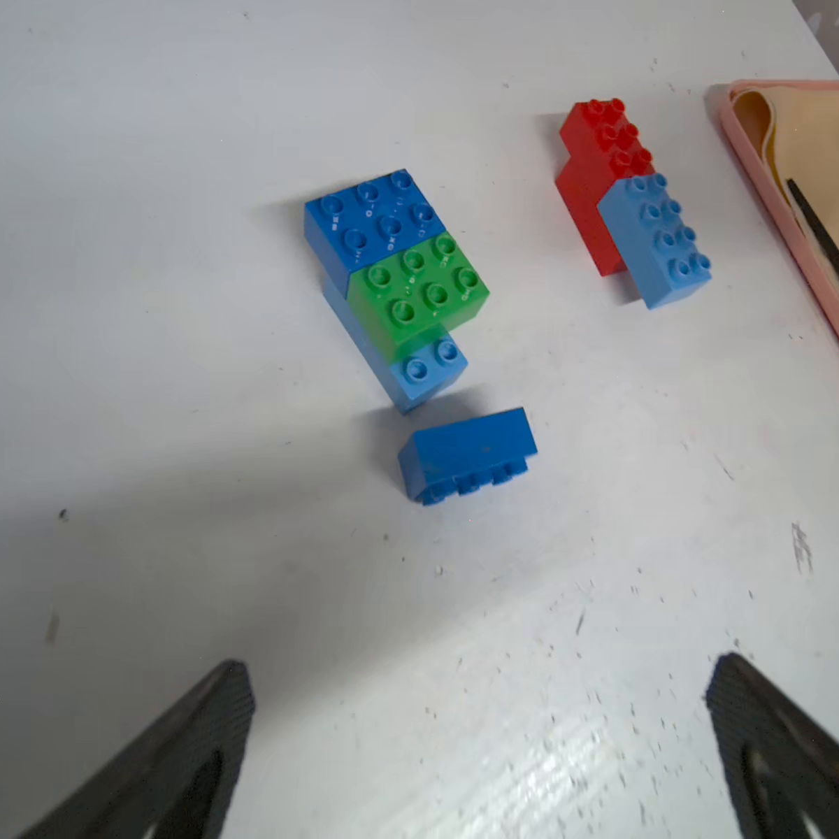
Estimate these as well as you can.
Input: Trading the positions of the light blue brick at pixel (627, 194) and the loose dark blue brick at pixel (468, 453), which of them, the light blue brick at pixel (627, 194) or the loose dark blue brick at pixel (468, 453), moves to the right?
Output: The loose dark blue brick
Input: If the light blue brick at pixel (627, 194) started tipping sideways toward the loose dark blue brick at pixel (468, 453), which side of the light blue brick at pixel (627, 194), right or left as the camera sees it, would need a brace?
Output: Left
